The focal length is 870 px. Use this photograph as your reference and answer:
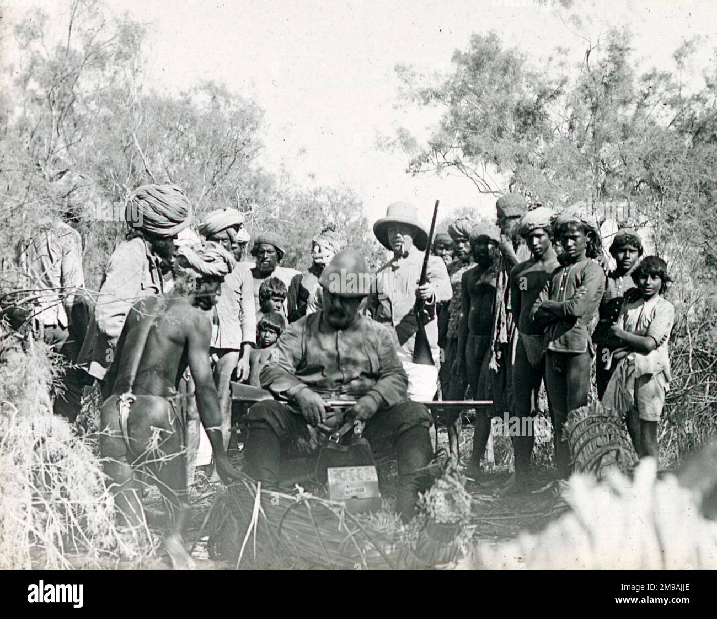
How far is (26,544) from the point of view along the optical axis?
5008mm

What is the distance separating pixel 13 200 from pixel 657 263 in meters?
4.35

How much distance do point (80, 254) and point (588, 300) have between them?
3655 millimetres

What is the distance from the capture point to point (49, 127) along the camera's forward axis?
602cm

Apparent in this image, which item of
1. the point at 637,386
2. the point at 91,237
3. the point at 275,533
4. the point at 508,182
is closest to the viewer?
the point at 275,533

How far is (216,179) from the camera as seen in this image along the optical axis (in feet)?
31.4

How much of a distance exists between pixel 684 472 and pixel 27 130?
5183mm

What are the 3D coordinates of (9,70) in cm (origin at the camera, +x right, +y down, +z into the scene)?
(-235, -161, 585)

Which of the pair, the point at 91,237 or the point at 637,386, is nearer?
the point at 637,386

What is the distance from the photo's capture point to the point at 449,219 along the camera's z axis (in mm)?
10211

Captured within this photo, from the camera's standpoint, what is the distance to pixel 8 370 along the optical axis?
5367 mm

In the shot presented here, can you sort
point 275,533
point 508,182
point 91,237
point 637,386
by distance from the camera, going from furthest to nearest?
point 508,182, point 91,237, point 637,386, point 275,533

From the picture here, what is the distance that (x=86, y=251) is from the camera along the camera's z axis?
24.1 feet

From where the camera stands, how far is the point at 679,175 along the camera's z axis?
8414 millimetres

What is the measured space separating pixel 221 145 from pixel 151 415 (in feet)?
15.8

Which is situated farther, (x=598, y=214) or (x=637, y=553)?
(x=598, y=214)

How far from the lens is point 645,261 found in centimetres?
612

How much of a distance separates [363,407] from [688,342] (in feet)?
10.1

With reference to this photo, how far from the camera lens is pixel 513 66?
334 inches

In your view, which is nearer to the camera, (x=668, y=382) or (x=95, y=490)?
(x=95, y=490)

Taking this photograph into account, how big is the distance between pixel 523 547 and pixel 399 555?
0.94m

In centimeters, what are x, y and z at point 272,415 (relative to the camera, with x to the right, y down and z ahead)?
(-53, 66, 538)

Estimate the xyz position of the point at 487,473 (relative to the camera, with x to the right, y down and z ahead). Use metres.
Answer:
(1.05, 1.34, 7.08)
